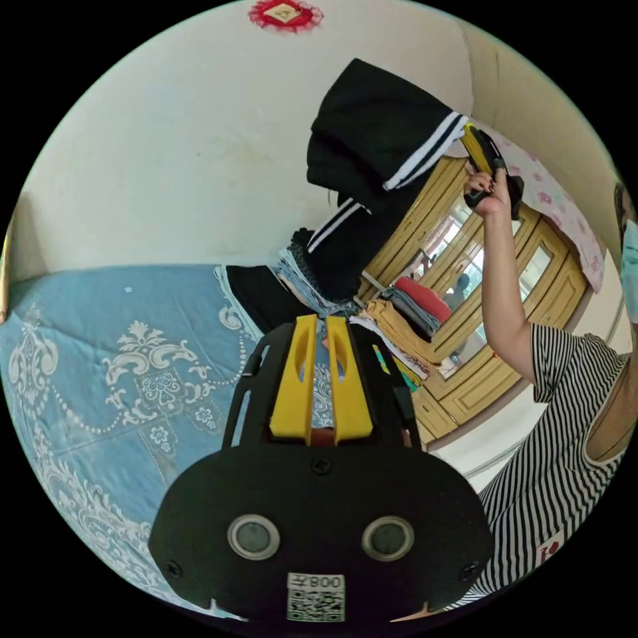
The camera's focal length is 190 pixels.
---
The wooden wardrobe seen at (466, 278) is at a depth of 132 centimetres.
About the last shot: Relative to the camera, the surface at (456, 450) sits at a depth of 142 centimetres.
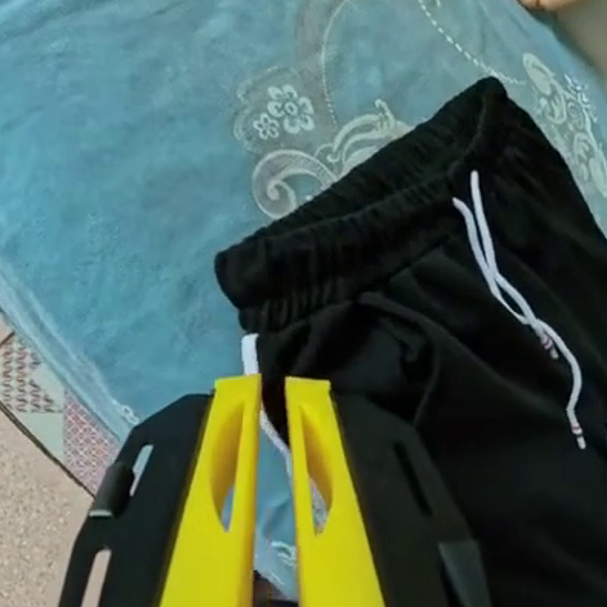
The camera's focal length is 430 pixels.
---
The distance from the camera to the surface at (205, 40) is 31 centimetres.
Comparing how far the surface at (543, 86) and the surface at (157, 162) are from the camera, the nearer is the surface at (157, 162).
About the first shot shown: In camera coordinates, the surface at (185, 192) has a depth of 49 centimetres.
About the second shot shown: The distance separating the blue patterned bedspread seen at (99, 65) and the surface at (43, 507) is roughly 75 centimetres.
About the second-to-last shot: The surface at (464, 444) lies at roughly 137 centimetres from the camera.
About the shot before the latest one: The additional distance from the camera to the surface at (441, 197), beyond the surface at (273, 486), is 118 centimetres.
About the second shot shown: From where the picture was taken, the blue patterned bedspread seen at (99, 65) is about 26 centimetres away.
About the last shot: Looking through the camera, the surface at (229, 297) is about 26 centimetres away.
